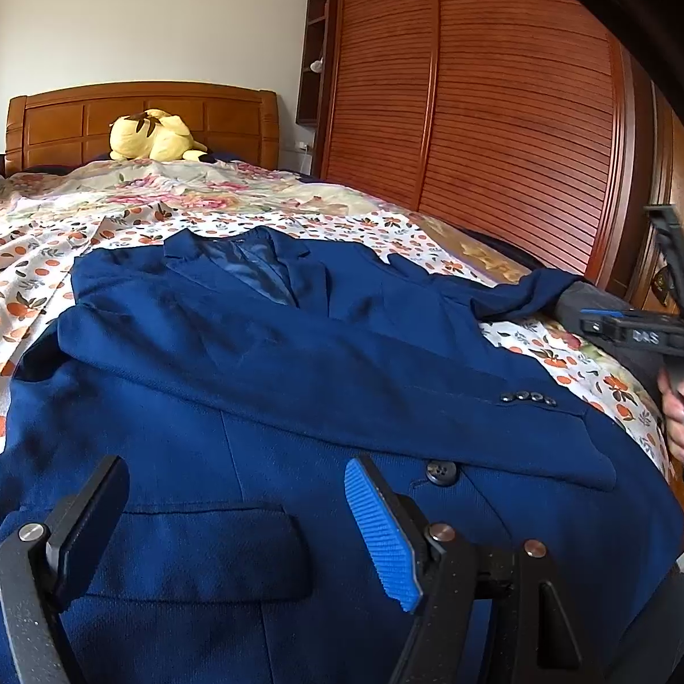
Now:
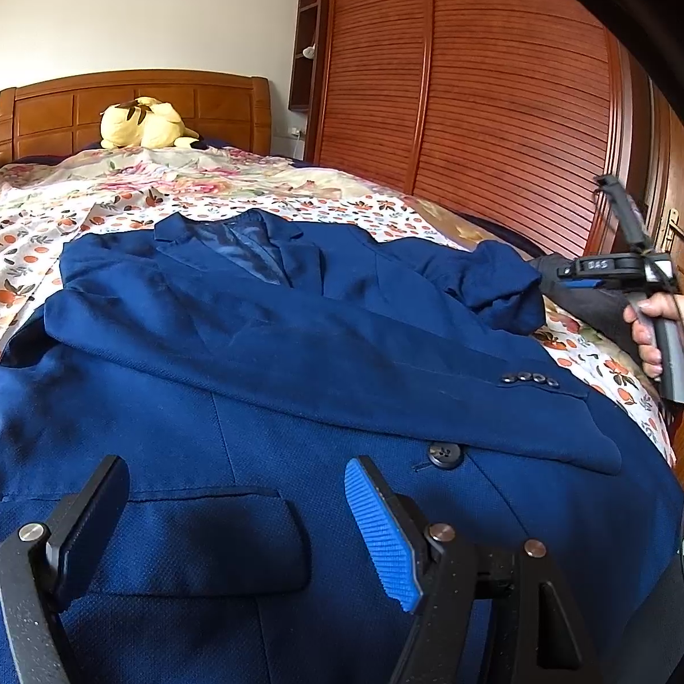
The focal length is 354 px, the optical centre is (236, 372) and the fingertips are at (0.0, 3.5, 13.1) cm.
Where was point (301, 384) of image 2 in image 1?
[306, 405]
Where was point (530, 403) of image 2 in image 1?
[528, 422]
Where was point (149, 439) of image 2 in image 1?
[162, 456]
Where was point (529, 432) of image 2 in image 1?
[525, 450]
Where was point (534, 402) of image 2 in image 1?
[531, 420]
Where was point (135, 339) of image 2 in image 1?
[147, 357]
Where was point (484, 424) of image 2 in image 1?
[481, 443]
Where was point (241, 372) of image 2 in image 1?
[249, 393]
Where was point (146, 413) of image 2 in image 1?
[158, 431]
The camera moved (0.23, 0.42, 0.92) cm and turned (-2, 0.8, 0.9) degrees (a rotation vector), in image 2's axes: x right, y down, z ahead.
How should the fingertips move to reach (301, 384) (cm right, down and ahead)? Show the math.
In image 1: (306, 405)
Lens distortion: small
Corrected for the turn = (306, 405) rotated by (2, -0.8, -0.9) degrees = (301, 391)
Disparity in y = 391 - 384 = 7 px, too small to triangulate
Estimated depth ≈ 20.0 cm
Right of the camera = (x - centre x) * depth / focal length = (301 - 236) * 20.0 / 354 = 3.7 cm
Down from the camera = (y - centre y) * depth / focal length = (384 - 372) * 20.0 / 354 = 0.7 cm
From the fingertips = (right, down, depth) - fingertips = (3.7, 0.7, 20.0) - (0.0, 3.5, 13.1) = (3.7, -2.8, 6.9) cm
Would closing now pinch that exact spot? no
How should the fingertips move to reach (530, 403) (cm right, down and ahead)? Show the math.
In image 1: (528, 422)
Lens distortion: too large to triangulate
Estimated depth ≈ 18.6 cm
Right of the camera ≈ 21.0 cm
Down from the camera ≈ 2.2 cm
From the fingertips = (right, down, depth) - fingertips = (21.0, 2.2, 18.6) - (0.0, 3.5, 13.1) = (21.0, -1.3, 5.5) cm
Would closing now pinch that exact spot? no
